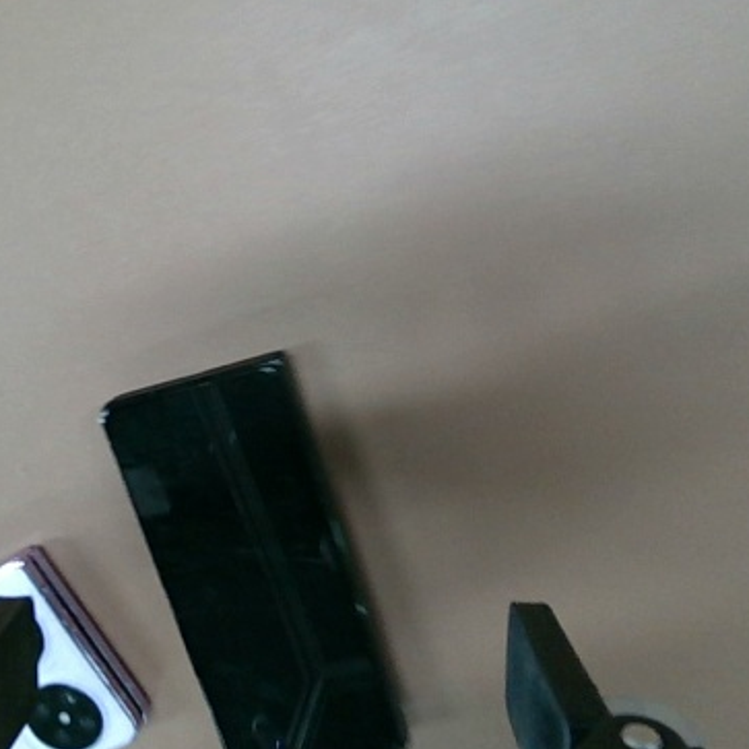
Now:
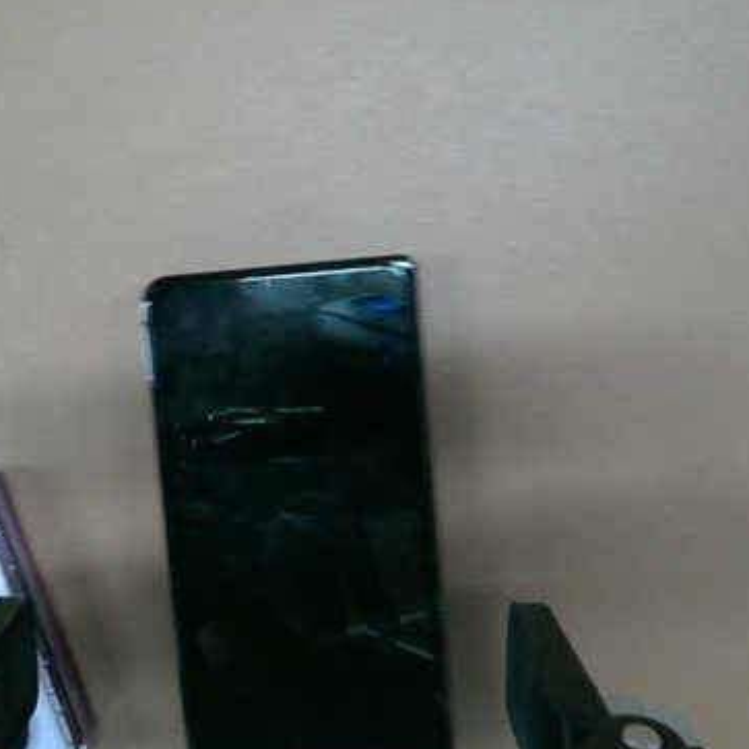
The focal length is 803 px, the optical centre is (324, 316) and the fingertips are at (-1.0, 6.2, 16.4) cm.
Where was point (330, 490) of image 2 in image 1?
[264, 530]
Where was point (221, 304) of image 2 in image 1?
[155, 414]
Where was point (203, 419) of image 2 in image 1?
[162, 495]
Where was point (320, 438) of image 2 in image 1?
[248, 496]
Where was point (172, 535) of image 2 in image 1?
[162, 574]
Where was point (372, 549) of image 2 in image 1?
[302, 565]
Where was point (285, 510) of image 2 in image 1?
[237, 547]
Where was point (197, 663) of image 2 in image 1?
[198, 654]
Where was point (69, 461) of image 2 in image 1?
[88, 530]
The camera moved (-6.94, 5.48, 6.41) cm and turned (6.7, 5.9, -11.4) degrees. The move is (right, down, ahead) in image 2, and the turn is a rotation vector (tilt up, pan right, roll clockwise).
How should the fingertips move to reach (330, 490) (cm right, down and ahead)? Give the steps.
Same point in image 1: (264, 530)
Lens distortion: small
Without the rotation = (264, 530) rotated by (-6.7, -5.9, 11.4) degrees = (123, 612)
Shift in x = 123 − 330 = -207 px
Pixels from centre = 123 − 324 = -201 px
Depth = (focal length × move right − pixels from centre × move ahead) ÷ shift = (803 × (-6.94) − (-201) × 6.41) ÷ (-207) = (-5572.82 − (-1288.41)) ÷ (-207) = -4284.41 ÷ (-207) = 20.7 cm
Right of the camera = (x − centre x) × depth ÷ focal length = (330 − 324) × 20.7 ÷ 803 = 0.2 cm
Down from the camera = (y − centre y) × depth ÷ focal length = (490 − 316) × 20.7 ÷ 803 = 4.5 cm
Offset = (right, down, depth) − fingertips = (0.2, 4.5, 20.7) − (-1.0, 6.2, 16.4) = (1.2, -1.7, 4.3) cm
Between the fingers? no
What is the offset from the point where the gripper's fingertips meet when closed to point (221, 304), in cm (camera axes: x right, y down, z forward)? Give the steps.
Same point in image 1: (155, 414)
Lens distortion: small
Without the rotation = (155, 414) rotated by (-6.7, -5.9, 11.4) degrees = (36, 469)
Shift in x = 36 − 221 = -185 px
Pixels from centre = 36 − 324 = -288 px
Depth = (focal length × move right − pixels from centre × move ahead) ÷ shift = (803 × (-6.94) − (-288) × 6.41) ÷ (-185) = (-5572.82 − (-1846.08)) ÷ (-185) = -3726.74 ÷ (-185) = 20.1 cm
Right of the camera = (x − centre x) × depth ÷ focal length = (221 − 324) × 20.1 ÷ 803 = -2.6 cm
Down from the camera = (y − centre y) × depth ÷ focal length = (304 − 316) × 20.1 ÷ 803 = -0.3 cm
Offset = (right, down, depth) − fingertips = (-2.6, -0.3, 20.1) − (-1.0, 6.2, 16.4) = (-1.6, -6.5, 3.7) cm
Between the fingers? no
